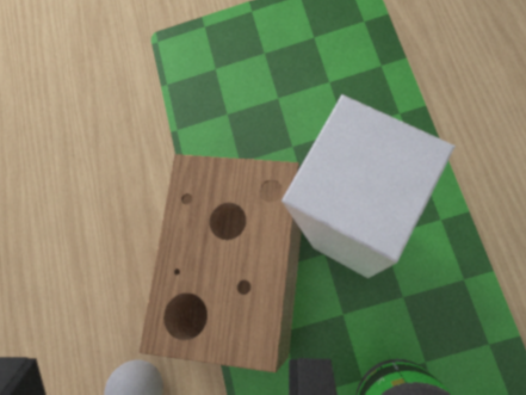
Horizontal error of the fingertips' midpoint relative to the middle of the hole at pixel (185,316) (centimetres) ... 4.7 cm
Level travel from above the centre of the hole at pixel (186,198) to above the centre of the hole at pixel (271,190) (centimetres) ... 5.6 cm
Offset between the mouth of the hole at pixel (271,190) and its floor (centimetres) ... 0.3 cm
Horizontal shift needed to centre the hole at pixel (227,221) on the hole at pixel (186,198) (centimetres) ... 3.2 cm
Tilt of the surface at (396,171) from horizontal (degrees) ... 0°
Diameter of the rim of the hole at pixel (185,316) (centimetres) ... 2.8 cm
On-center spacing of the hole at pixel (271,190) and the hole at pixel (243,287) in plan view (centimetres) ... 6.2 cm
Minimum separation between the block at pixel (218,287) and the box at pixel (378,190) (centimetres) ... 1.1 cm
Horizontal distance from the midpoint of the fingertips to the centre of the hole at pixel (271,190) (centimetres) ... 8.9 cm
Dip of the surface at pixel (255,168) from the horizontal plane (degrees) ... 0°
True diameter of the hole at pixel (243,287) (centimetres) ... 0.9 cm
